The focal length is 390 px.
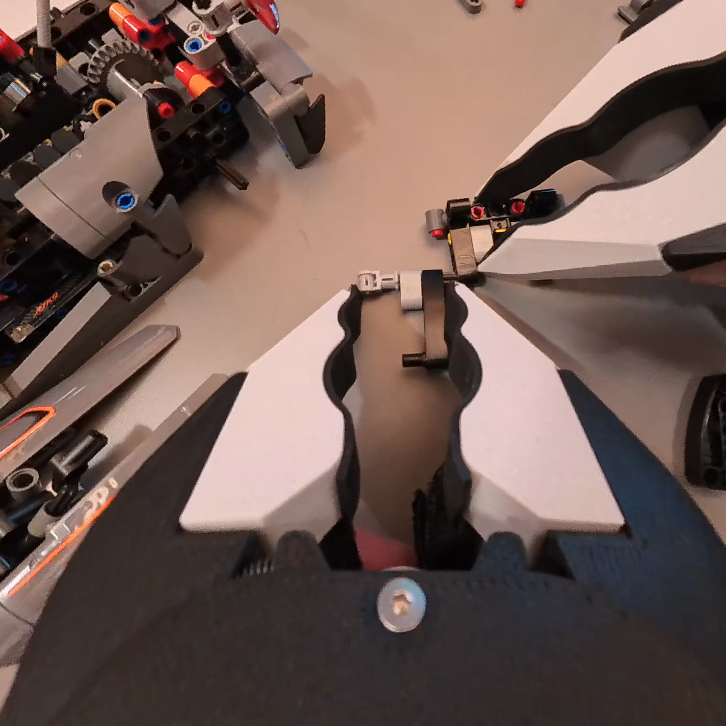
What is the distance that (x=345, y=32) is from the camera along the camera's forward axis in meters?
0.173

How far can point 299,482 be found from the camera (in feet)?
0.235

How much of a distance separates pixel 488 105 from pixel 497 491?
0.169 m

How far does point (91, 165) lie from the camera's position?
121mm

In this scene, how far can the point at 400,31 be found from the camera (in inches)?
6.71

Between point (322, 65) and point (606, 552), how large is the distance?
0.680 feet

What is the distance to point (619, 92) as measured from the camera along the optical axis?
9.9cm

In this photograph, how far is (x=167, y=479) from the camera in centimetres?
7.5

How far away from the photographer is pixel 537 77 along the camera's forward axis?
160 millimetres

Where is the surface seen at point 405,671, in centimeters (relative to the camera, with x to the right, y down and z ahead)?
(0.5, 3.4, 4.6)

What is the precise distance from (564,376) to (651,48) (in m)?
0.096

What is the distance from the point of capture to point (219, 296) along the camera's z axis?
0.162 m

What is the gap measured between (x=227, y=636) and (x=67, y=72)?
192mm

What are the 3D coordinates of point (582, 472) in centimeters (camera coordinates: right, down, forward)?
(3.9, 1.9, 6.8)

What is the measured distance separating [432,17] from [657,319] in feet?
0.558

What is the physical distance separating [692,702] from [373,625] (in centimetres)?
3.5

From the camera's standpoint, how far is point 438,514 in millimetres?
141

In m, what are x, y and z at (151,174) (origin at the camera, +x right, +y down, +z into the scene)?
(-0.064, -0.059, 0.124)
